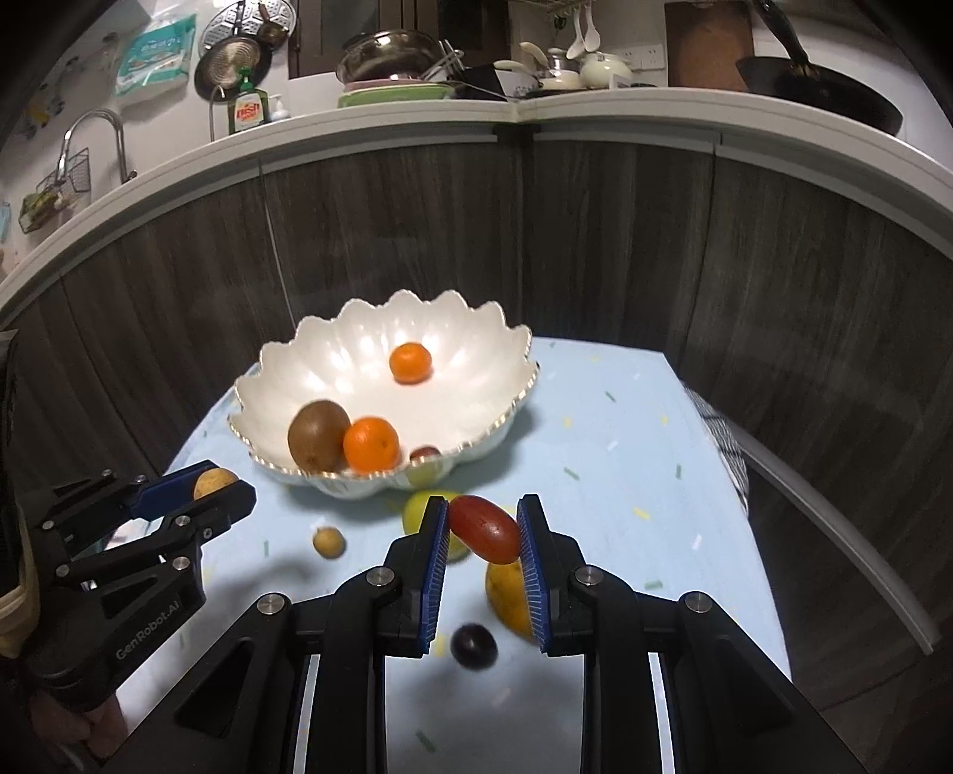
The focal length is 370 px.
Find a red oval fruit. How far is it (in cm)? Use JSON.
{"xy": [488, 530], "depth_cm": 10.8}
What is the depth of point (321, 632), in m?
0.06
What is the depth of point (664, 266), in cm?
40.1
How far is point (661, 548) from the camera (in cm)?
22.4
